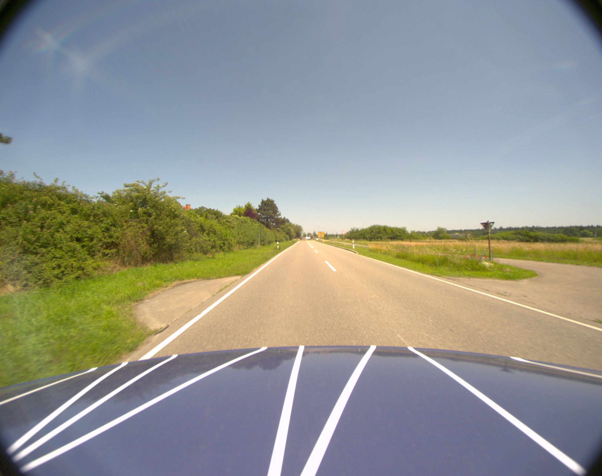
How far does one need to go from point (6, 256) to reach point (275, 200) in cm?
5736

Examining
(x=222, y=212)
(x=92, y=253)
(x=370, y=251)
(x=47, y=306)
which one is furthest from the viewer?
(x=222, y=212)

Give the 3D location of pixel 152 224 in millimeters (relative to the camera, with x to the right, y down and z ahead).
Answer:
(-7980, -869, 11303)

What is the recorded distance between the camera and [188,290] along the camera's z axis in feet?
23.1

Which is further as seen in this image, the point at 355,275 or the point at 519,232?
the point at 519,232

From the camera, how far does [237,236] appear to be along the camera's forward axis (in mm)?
25446

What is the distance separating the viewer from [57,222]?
768cm

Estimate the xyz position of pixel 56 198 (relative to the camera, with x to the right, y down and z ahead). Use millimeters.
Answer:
(-9601, -1637, 8252)

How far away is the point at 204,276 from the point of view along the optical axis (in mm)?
9107

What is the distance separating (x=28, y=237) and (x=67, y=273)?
5.24 feet

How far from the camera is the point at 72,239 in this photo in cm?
760

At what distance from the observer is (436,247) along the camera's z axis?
23.7 meters

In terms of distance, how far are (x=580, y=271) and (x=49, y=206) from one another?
22521 mm

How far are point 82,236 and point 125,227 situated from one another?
259cm

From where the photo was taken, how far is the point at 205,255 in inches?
688

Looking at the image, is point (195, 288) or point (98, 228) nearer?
point (195, 288)

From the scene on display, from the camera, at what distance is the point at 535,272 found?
9977 mm

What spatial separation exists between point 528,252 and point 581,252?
282 centimetres

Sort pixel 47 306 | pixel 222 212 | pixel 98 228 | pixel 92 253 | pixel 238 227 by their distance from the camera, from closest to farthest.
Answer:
pixel 47 306
pixel 92 253
pixel 98 228
pixel 222 212
pixel 238 227

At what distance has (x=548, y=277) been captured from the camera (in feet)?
28.8

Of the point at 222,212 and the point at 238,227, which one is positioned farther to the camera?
the point at 238,227

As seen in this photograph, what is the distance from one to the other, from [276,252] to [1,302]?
16.7 metres

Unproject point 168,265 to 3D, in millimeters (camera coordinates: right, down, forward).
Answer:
(-7961, 1467, 12619)
